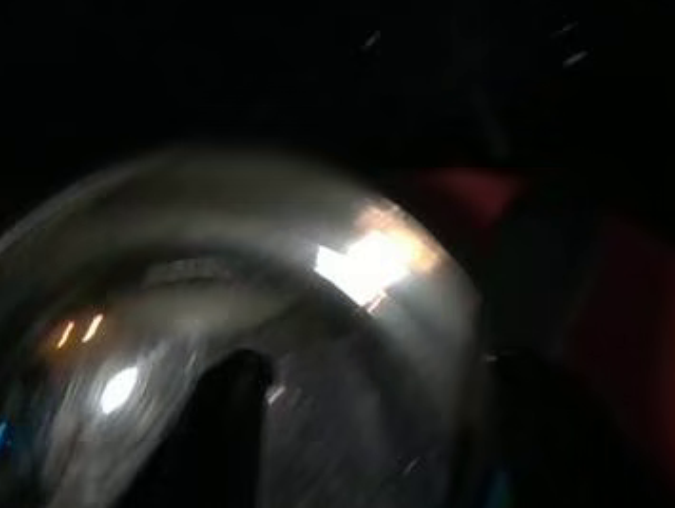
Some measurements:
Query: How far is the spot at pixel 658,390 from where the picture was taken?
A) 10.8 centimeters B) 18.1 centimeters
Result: B
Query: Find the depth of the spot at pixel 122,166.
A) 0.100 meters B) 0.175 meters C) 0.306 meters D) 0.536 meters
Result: B
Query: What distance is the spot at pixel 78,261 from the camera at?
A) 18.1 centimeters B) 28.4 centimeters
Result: A
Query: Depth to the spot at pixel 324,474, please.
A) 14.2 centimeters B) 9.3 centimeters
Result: A
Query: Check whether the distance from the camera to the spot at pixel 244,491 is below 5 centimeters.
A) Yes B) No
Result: B
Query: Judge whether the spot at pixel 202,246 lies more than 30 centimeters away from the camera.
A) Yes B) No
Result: B
